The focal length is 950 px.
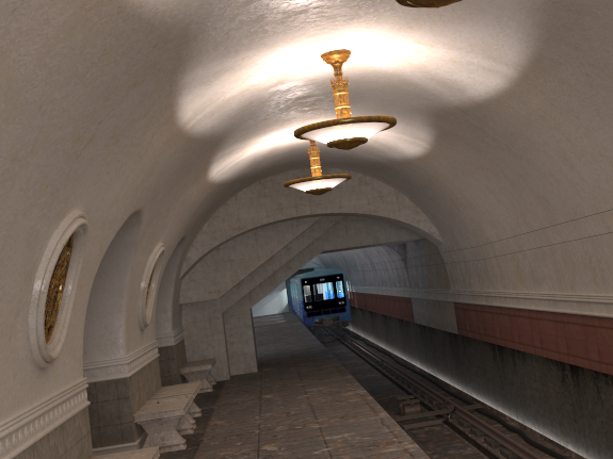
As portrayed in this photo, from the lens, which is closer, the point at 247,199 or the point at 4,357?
the point at 4,357

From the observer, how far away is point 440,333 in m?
22.1

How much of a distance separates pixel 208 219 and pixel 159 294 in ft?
5.69

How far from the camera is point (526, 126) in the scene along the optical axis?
33.0 feet

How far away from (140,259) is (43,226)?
18.0 ft

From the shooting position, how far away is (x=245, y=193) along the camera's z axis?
61.1 feet

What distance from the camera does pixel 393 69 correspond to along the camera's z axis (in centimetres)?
995

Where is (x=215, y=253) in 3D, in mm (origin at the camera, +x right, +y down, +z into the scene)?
(-1814, 486, 19441)

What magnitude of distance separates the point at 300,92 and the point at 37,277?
182 inches

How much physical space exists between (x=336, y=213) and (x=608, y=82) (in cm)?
1143

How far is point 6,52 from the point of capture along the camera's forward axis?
4477 millimetres

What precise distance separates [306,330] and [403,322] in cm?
670

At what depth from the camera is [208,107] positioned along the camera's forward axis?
367 inches

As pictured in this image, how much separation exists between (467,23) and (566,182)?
10.4 feet

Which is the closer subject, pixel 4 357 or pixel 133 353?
pixel 4 357

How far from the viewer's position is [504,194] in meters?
12.9

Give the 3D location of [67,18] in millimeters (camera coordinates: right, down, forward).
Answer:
(-1187, -1057, 4810)

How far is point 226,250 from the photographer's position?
19461mm

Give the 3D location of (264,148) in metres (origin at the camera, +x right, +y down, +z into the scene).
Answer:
(-0.63, -1.23, 14.45)

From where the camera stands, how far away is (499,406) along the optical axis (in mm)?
17102

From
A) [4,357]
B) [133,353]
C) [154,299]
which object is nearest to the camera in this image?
[4,357]

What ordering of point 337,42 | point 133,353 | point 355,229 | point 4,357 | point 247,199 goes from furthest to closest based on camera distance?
point 355,229 > point 247,199 > point 133,353 > point 337,42 > point 4,357

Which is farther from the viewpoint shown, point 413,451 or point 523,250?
point 523,250
